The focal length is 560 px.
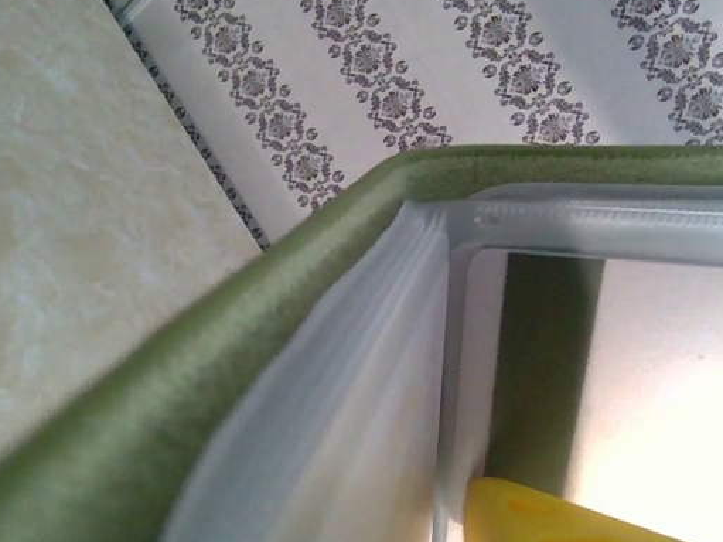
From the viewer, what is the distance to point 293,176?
2.303 ft

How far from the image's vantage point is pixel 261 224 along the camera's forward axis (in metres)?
0.729

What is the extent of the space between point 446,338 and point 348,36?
61.6 cm

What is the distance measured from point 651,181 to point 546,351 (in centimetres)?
3.1

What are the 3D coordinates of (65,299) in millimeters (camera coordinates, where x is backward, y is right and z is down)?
(-394, -206, 20)

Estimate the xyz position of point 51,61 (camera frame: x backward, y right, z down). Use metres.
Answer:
(-0.515, -0.276, -0.186)

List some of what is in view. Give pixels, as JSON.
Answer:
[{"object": "green cover", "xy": [225, 367]}]

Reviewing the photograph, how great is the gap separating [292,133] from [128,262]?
0.298 meters

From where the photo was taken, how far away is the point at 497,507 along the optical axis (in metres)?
0.076

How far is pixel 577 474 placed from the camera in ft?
0.302

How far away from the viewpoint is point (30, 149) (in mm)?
440

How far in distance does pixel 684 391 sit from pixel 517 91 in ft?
1.877

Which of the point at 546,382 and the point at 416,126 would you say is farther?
the point at 416,126

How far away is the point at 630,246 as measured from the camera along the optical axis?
8.1cm

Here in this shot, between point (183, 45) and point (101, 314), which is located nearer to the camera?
point (101, 314)

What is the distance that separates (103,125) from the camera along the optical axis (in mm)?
529

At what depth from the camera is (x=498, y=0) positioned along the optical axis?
591 millimetres
